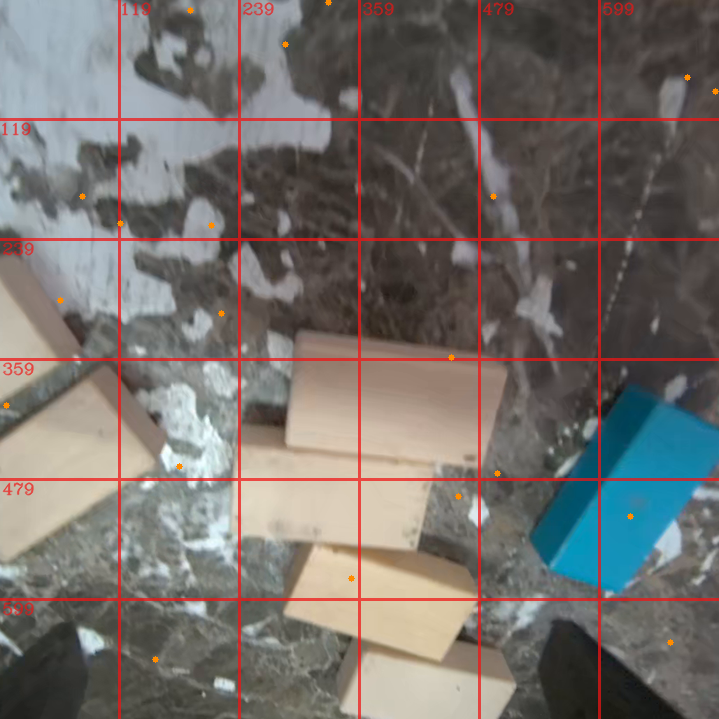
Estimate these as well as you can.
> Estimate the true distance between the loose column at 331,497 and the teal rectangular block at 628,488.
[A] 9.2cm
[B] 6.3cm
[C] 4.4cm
A
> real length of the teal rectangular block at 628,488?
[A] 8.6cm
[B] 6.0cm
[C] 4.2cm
B
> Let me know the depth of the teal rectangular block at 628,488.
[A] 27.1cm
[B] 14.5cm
B
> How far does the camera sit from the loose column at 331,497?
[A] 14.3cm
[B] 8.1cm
A
